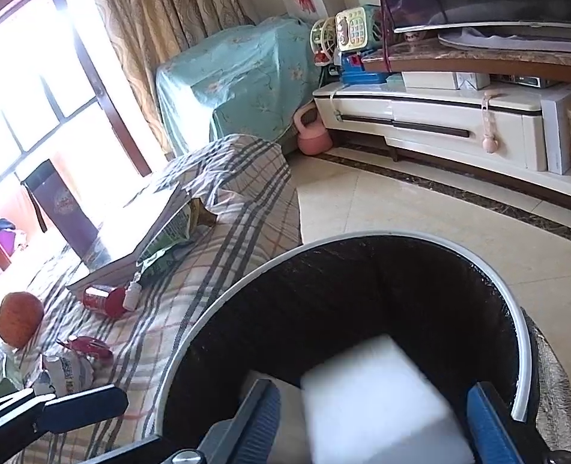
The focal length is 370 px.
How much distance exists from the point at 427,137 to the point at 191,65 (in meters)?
1.521

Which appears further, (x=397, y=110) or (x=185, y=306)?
(x=397, y=110)

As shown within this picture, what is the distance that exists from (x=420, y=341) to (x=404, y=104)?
1146 millimetres

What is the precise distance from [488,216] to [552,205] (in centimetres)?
19.9

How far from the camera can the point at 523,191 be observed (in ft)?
3.111

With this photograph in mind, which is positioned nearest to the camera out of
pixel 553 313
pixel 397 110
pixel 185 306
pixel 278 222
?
pixel 185 306

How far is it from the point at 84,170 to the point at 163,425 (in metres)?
3.901

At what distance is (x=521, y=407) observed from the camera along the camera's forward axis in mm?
100

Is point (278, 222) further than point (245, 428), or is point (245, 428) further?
point (278, 222)

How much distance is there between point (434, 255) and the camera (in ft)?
0.660

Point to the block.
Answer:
(384,419)

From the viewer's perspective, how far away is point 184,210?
1.349 feet

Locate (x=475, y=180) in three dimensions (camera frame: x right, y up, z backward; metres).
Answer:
(0.622, 0.192, -1.113)

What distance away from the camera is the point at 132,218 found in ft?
1.721

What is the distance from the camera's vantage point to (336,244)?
0.810 ft

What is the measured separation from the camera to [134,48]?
7.096ft

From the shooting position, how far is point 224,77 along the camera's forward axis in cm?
181.6

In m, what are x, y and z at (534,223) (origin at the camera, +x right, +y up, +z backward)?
(0.666, 0.046, -0.844)
